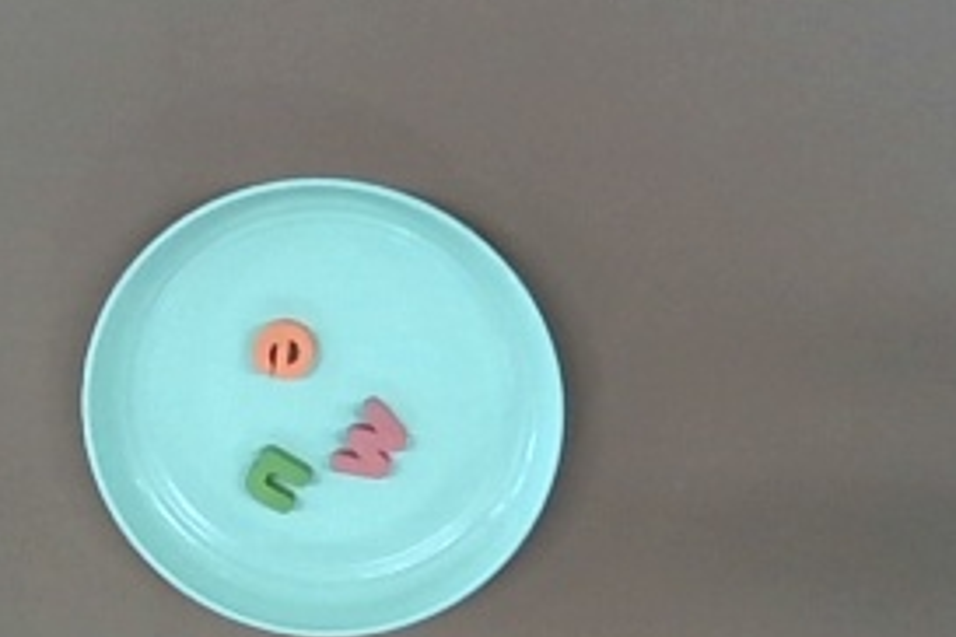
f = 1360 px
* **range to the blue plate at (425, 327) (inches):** 22.3
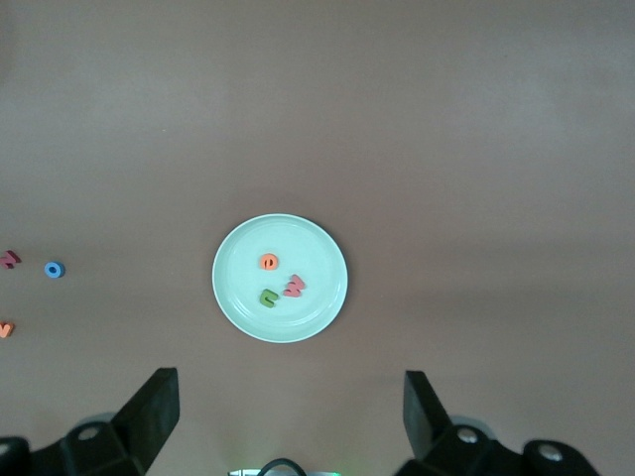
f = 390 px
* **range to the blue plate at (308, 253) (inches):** 22.5
